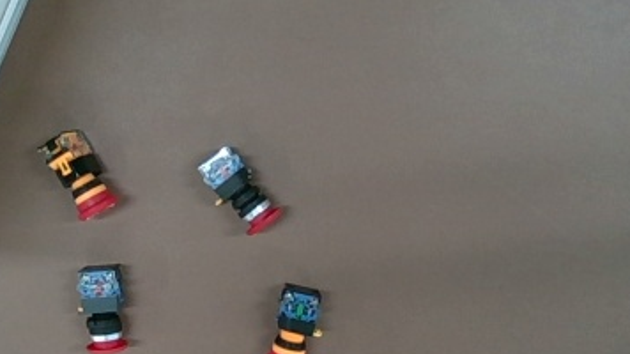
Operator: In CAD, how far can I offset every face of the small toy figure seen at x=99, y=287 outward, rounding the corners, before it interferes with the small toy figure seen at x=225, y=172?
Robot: Roughly 10.8 centimeters
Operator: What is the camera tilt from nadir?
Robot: Roughly 7 deg
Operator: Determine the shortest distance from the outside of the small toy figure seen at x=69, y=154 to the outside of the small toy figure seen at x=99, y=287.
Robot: Roughly 4.4 centimeters
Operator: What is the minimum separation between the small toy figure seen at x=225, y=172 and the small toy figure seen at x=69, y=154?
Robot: Roughly 7.8 centimeters
